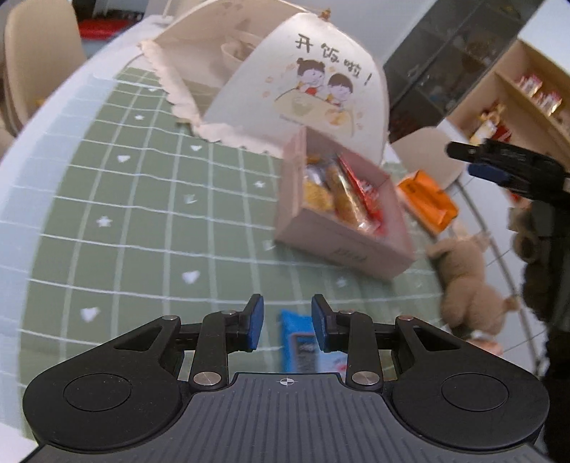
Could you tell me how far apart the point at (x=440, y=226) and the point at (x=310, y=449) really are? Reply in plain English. The direct distance between the point at (x=440, y=226) and the point at (x=310, y=449) works out to 24.8 inches.
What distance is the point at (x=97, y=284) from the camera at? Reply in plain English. The depth of the point at (x=97, y=284) is 8.0 inches.
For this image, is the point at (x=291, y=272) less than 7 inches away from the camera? no
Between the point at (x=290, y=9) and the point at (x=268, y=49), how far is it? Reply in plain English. The direct distance between the point at (x=268, y=49) and the point at (x=290, y=9) works out to 10.8 inches.
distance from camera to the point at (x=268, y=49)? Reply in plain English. The image puts the point at (x=268, y=49) at a depth of 15.0 inches.
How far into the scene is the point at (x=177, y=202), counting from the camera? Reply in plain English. In camera coordinates, the point at (x=177, y=202) has a depth of 11.9 inches.
